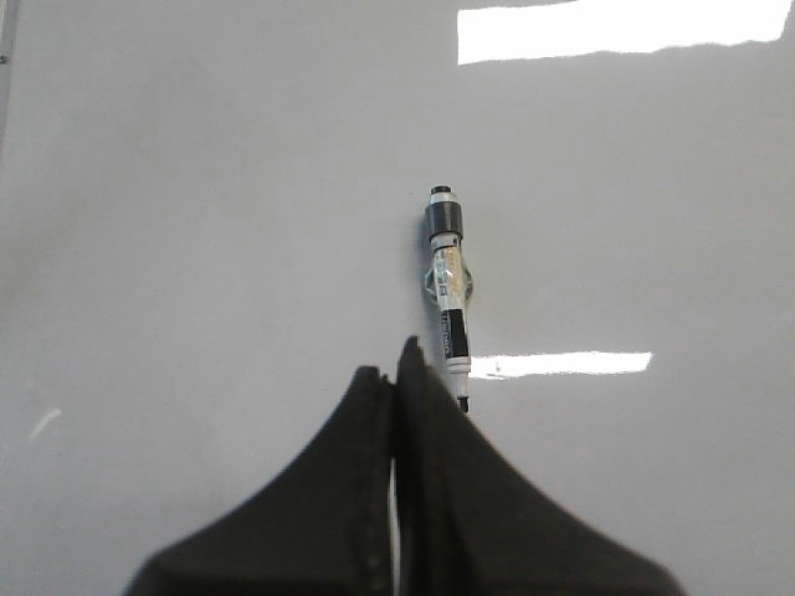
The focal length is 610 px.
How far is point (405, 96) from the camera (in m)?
0.420
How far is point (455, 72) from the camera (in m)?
0.424
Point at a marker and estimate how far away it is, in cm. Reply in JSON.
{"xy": [449, 279], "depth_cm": 36.3}
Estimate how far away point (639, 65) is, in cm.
42.3
